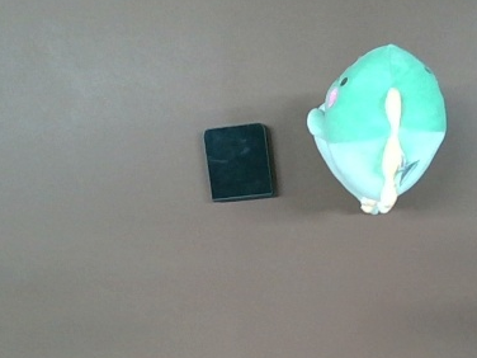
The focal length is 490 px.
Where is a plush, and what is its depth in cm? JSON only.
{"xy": [377, 128], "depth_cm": 38.7}
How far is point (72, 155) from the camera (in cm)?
58.2
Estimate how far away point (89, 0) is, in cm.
54.3
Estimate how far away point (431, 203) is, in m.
0.575
